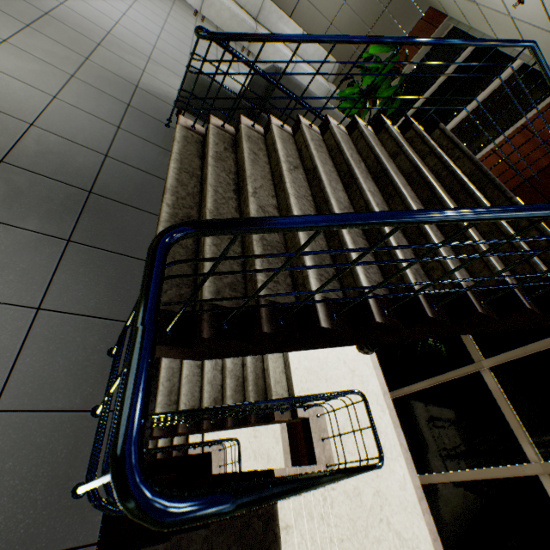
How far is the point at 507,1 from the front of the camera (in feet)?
13.4

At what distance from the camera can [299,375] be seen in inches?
176

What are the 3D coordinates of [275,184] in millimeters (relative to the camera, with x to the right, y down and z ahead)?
(4, -869, 2635)

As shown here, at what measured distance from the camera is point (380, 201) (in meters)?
2.48

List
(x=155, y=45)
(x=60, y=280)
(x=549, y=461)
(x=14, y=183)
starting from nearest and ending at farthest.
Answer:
1. (x=60, y=280)
2. (x=14, y=183)
3. (x=549, y=461)
4. (x=155, y=45)

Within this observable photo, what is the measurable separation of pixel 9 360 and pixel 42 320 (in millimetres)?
225

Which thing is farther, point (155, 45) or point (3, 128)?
point (155, 45)

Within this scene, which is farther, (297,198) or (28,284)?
(297,198)

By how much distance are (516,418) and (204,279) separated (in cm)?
512

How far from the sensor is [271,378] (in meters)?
4.34

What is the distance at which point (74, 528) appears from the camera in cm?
112

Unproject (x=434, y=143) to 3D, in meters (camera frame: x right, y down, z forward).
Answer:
(1.89, -1.56, 3.26)

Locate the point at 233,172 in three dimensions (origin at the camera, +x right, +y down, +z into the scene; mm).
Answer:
(-409, -1007, 2695)

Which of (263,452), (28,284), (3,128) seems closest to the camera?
(28,284)

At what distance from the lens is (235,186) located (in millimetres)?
2582

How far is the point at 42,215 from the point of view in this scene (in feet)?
5.77

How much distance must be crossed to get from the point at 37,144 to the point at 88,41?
6.96ft

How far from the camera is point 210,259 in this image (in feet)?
3.80

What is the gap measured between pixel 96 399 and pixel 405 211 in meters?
1.69

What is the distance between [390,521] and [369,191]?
458cm

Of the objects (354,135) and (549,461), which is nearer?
(354,135)

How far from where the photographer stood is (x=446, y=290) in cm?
164

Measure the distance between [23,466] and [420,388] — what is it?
18.5 ft
